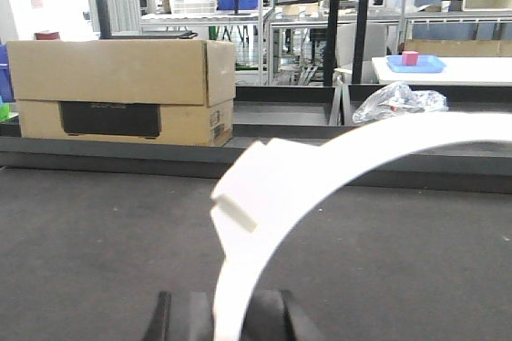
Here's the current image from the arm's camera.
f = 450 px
Would you need to add to the cardboard box at (162, 91)'s x-coordinate to reach the centre's x?

Yes

If you stood beside the camera facing the same way as the lens, which side is the cardboard box at (162, 91) on, left or right?

Left

